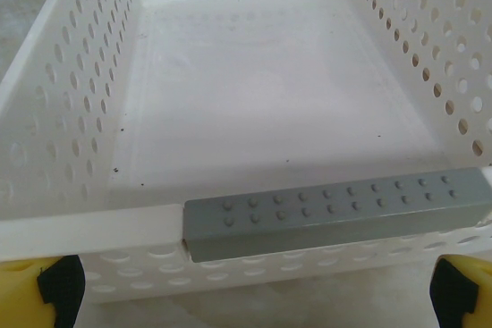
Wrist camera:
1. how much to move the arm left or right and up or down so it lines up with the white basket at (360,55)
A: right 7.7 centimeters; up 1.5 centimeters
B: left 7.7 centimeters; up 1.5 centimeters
A
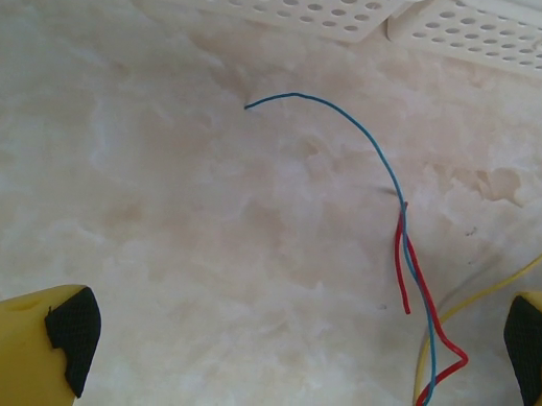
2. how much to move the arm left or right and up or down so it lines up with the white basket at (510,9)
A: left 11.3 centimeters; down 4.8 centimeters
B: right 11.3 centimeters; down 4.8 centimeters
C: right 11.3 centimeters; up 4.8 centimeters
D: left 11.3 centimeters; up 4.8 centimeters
C
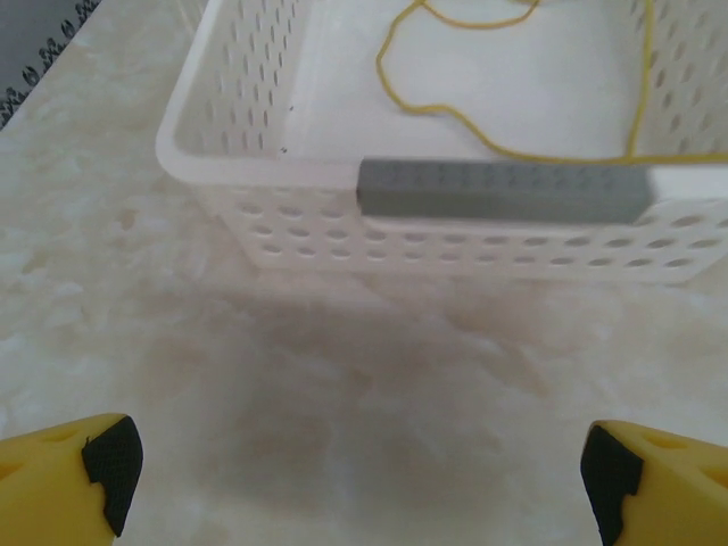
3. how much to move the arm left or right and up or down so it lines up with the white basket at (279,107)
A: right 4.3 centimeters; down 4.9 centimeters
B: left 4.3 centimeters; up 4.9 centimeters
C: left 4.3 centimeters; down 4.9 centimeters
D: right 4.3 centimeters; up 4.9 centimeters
B
